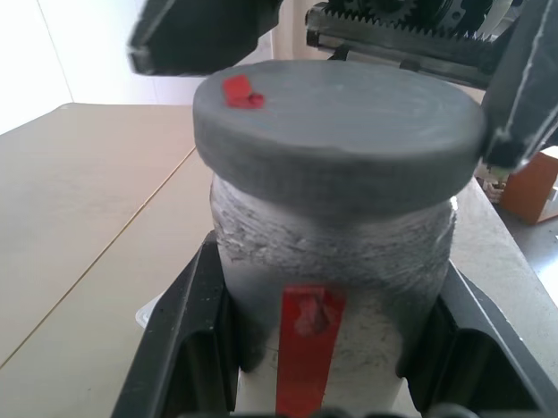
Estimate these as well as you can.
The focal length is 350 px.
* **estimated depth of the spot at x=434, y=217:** 5.4 cm.
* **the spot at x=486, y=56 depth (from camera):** 8.9 cm.
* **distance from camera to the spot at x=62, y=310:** 27.2 cm.
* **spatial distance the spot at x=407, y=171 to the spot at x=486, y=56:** 6.3 cm.
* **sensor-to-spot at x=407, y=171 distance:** 4.9 cm.
